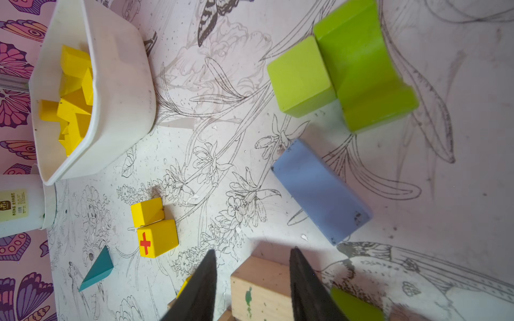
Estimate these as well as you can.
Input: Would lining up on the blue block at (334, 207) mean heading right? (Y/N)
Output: Y
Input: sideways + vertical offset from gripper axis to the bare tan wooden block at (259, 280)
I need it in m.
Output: It's 0.005 meters right and 0.041 meters down.
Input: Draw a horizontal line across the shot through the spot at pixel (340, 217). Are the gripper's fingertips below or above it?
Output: The gripper's fingertips appear below the spot at pixel (340, 217) in the shot.
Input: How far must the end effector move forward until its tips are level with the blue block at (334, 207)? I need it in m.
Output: 0.022 meters or so.
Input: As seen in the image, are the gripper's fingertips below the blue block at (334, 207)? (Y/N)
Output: Y.
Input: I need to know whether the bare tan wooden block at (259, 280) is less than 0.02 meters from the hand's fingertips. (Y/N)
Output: N
